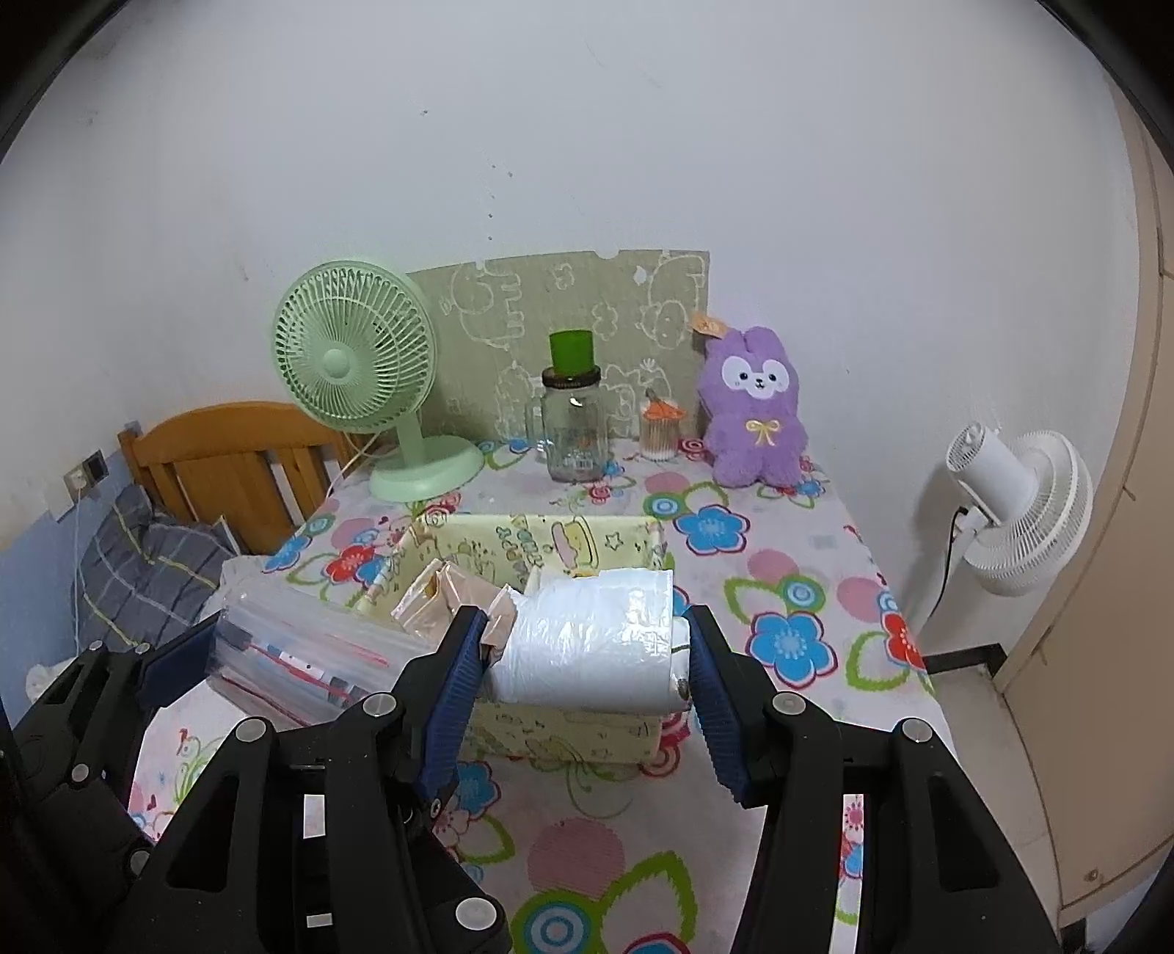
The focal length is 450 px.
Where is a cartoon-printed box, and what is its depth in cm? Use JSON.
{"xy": [495, 548], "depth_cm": 35.5}
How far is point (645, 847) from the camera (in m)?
0.213
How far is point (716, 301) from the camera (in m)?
0.568
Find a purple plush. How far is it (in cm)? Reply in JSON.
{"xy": [748, 385], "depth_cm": 52.6}
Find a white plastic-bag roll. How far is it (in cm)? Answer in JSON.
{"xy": [588, 643], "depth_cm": 10.4}
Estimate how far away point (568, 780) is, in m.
0.256
